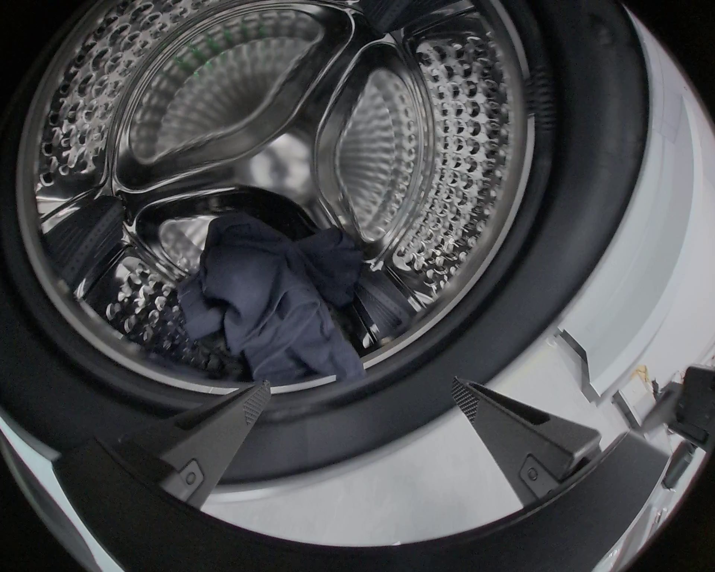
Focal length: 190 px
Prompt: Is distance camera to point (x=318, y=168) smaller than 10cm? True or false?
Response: False.

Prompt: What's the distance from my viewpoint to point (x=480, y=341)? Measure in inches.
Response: Approx. 5.4in.

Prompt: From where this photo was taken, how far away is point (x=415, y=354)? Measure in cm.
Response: Approx. 16.7cm.

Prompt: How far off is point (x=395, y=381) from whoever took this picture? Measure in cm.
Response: Approx. 16.0cm.

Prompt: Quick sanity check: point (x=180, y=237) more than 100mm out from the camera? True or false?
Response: True.

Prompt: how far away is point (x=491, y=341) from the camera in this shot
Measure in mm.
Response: Approx. 129mm.

